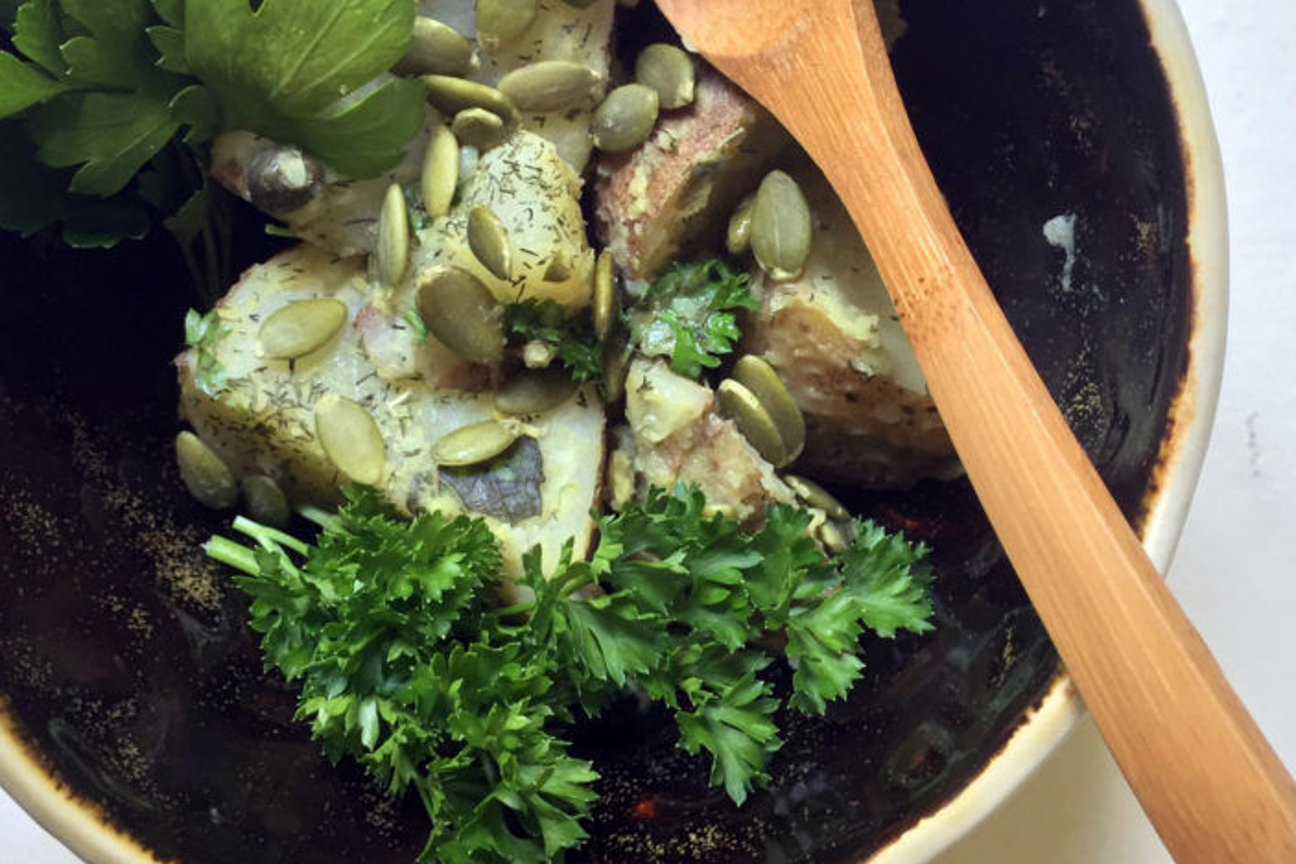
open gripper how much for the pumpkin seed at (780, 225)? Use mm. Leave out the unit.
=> 7
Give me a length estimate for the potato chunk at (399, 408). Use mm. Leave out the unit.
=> 48
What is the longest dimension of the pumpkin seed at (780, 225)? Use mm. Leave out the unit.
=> 12
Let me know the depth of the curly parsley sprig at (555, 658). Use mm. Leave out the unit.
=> 204
